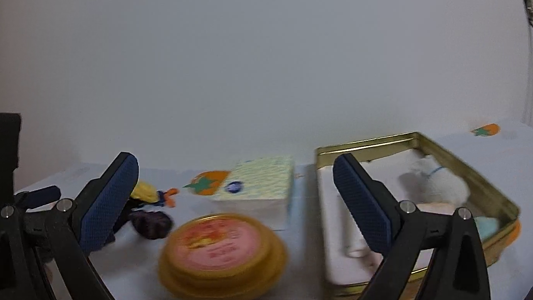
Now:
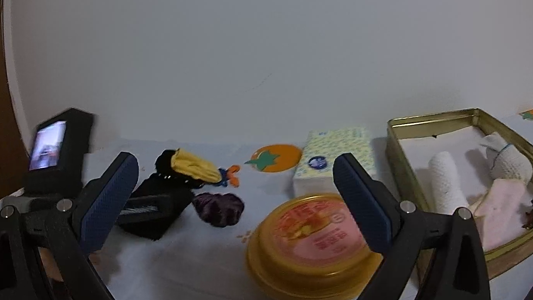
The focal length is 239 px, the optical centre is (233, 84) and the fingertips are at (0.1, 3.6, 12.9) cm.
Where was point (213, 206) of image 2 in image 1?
[142, 220]
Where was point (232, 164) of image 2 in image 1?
[171, 187]
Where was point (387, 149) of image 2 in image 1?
[312, 175]
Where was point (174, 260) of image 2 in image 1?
[109, 266]
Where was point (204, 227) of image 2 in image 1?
[137, 240]
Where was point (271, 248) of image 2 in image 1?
[173, 255]
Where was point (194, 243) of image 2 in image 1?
[126, 253]
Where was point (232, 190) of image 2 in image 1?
[164, 209]
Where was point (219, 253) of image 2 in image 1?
[145, 260]
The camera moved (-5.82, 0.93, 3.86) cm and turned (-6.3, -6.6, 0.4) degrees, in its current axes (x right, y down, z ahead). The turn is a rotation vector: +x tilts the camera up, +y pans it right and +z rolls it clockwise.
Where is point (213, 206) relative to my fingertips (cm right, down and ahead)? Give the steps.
Same point in image 1: (142, 220)
Lens distortion: too large to triangulate
Depth by eye: about 24.2 cm
Right of the camera: about -2.2 cm
Down from the camera: about 13.6 cm
From the fingertips = (right, down, depth) - fingertips = (-2.2, 13.6, 24.2) - (0.1, 3.6, 12.9) = (-2.3, 10.0, 11.3) cm
Would closing now pinch that exact spot? no
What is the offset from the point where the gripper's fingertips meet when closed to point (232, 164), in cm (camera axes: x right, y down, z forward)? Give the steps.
Same point in image 1: (171, 187)
Lens distortion: too large to triangulate
Depth by eye: about 35.1 cm
Right of the camera: about -0.1 cm
Down from the camera: about 12.2 cm
From the fingertips = (right, down, depth) - fingertips = (-0.1, 12.2, 35.1) - (0.1, 3.6, 12.9) = (-0.2, 8.6, 22.2) cm
Would closing now pinch that exact spot? no
